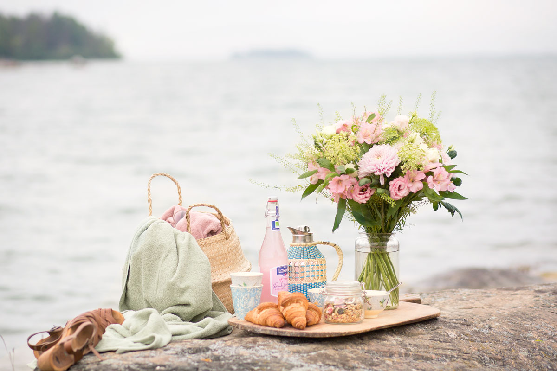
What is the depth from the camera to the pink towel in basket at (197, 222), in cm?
273.2
